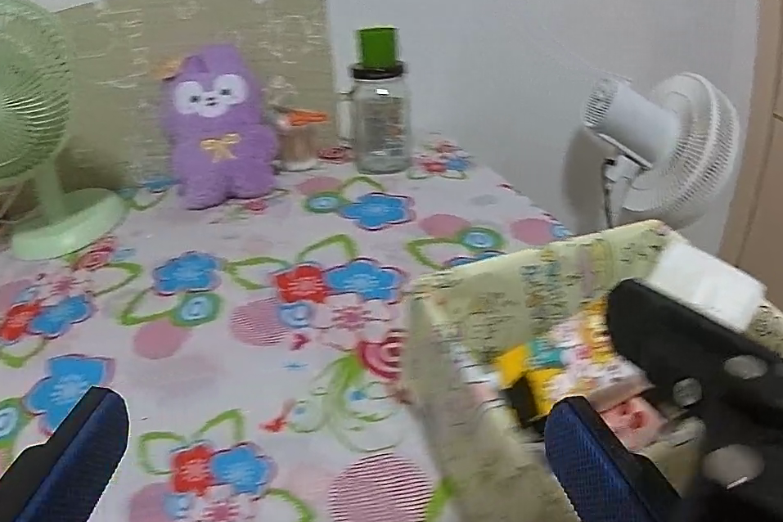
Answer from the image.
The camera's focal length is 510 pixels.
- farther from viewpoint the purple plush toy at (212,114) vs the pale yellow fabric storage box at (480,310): The purple plush toy
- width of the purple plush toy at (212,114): 124mm
